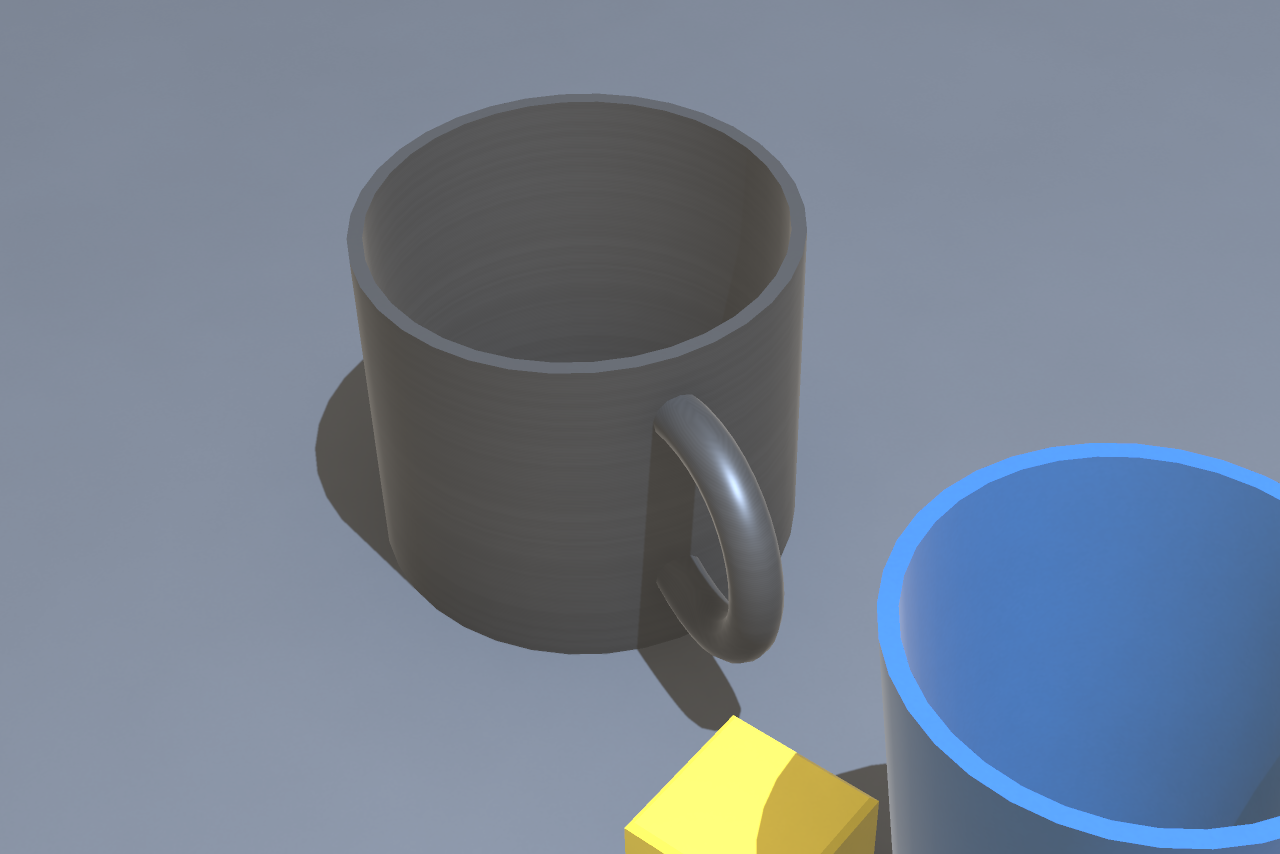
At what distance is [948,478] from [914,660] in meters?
0.157

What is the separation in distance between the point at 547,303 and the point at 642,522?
3.43 inches

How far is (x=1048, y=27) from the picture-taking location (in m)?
0.595

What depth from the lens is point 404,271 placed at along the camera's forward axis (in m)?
0.438

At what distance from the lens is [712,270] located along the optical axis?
45.4 cm

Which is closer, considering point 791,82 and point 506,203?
point 506,203

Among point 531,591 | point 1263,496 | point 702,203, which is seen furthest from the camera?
point 702,203

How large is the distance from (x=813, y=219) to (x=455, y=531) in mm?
161

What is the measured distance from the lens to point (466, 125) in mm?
432

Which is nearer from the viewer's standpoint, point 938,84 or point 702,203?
point 702,203

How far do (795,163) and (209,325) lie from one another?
15.7 cm

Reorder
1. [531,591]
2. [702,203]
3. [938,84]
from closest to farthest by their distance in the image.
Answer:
1. [531,591]
2. [702,203]
3. [938,84]

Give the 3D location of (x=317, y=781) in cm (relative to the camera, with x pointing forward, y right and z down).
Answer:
(40.3, -6.2, 6.8)

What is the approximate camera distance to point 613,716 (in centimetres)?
41.3

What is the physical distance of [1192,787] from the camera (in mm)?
339

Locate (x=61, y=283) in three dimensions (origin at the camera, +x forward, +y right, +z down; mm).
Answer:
(517, -143, -35)

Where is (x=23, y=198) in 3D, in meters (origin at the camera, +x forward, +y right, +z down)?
(0.544, -0.160, -0.059)

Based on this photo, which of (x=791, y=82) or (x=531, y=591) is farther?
(x=791, y=82)

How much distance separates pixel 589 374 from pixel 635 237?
92mm

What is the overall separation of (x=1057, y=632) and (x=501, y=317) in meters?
0.180

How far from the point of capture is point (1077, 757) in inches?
13.65

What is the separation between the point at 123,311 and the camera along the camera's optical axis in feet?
1.669

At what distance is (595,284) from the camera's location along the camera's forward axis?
470mm
